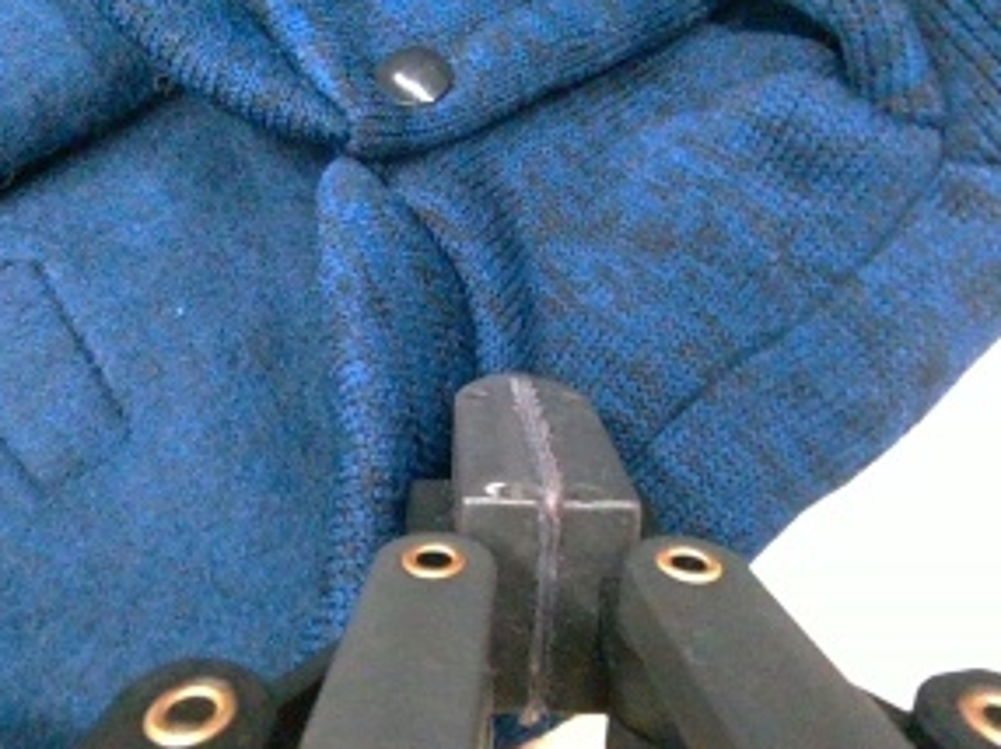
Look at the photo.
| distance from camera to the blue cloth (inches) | 5.1 |
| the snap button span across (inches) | 0.5 |
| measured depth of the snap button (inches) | 5.0 |
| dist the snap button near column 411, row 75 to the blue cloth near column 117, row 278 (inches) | 2.4 |
